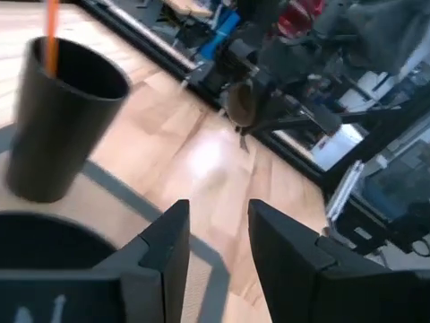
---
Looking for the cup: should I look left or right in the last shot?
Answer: left
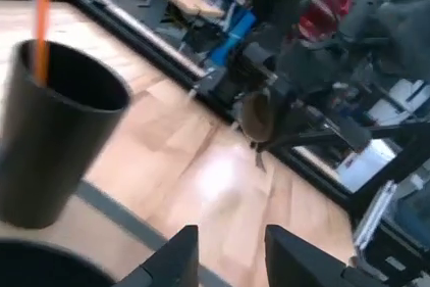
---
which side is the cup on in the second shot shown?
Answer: left
